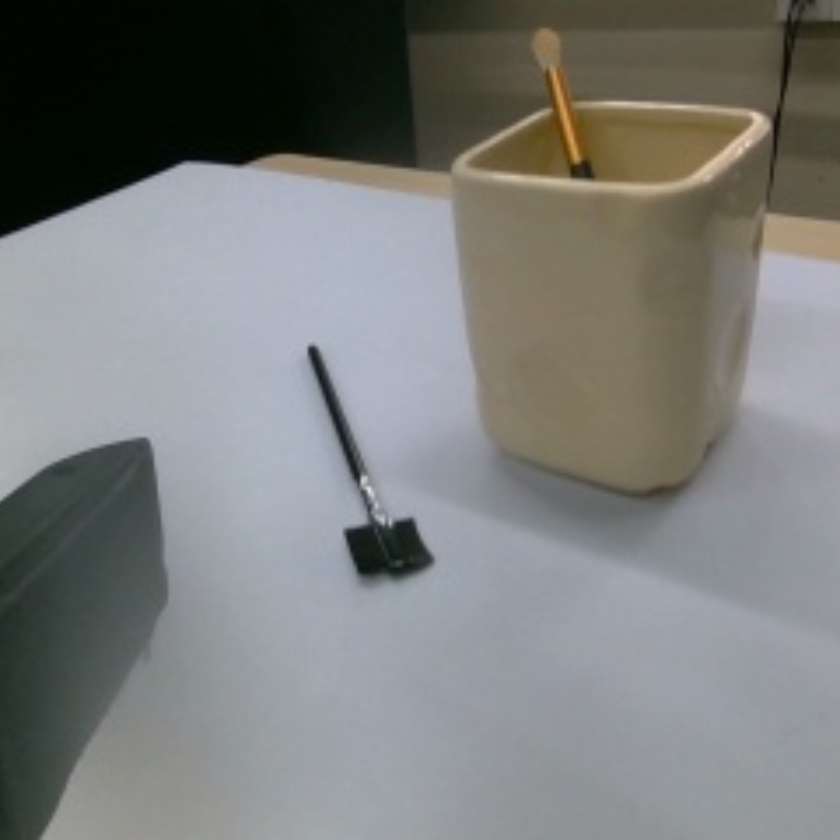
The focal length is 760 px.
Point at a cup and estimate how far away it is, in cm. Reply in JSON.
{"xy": [607, 264], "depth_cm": 20.9}
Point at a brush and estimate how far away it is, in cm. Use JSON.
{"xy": [547, 40], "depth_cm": 26.3}
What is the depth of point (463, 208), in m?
0.231
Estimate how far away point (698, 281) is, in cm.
21.3
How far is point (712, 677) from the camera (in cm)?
20.1
